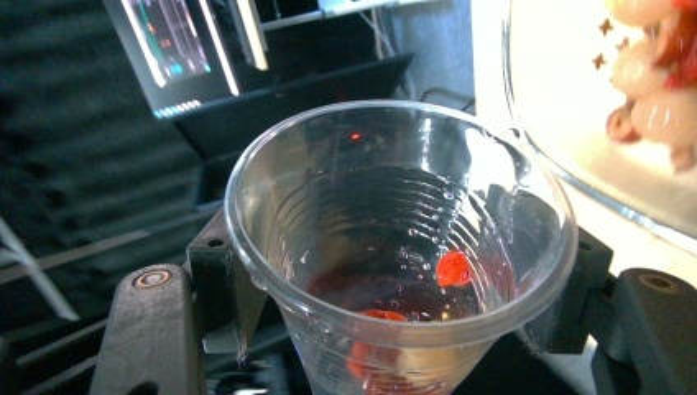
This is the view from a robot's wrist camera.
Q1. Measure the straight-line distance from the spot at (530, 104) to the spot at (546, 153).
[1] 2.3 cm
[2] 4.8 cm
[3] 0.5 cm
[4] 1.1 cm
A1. 1

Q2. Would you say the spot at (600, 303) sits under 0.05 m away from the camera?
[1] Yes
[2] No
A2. 2

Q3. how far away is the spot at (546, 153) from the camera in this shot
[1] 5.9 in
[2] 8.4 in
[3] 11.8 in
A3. 1

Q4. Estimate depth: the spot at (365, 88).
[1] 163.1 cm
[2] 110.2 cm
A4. 1

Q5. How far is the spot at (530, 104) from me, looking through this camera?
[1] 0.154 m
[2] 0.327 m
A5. 1

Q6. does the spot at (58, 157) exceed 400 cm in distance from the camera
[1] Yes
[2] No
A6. 2

